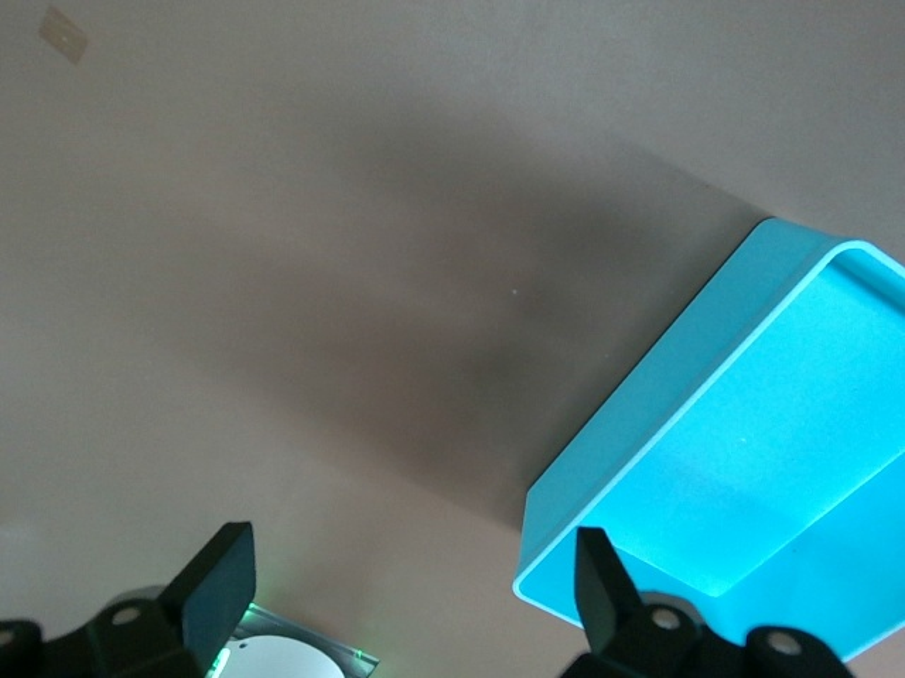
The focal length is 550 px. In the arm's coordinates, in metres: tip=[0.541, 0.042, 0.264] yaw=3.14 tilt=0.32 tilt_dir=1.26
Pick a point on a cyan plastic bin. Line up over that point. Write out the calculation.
Cyan plastic bin: at (736, 466)
Going straight down, the gripper lands at: (474, 272)
Error right in the picture ≈ 0.220 m
Error up in the picture ≈ -0.163 m
Picture right, in the arm's axes = (cos(yaw), sin(yaw)) = (cos(3.14), sin(3.14)) = (-1.000, 0.002)
Picture up, in the arm's axes = (-sin(yaw), cos(yaw)) = (-0.002, -1.000)
Move = error right × picture right + error up × picture up = 0.220 × (-1.000, 0.002) + (-0.163) × (-0.002, -1.000) = (-0.220, 0.163) m
Goal = tip + move = (0.541, 0.042) + (-0.220, 0.163) = (0.321, 0.205) m
Distance to move = √((-0.220)² + 0.163²) = 0.274 m
Lined up already (within 0.02 m)? 0.274 ≥ 0.02, so no
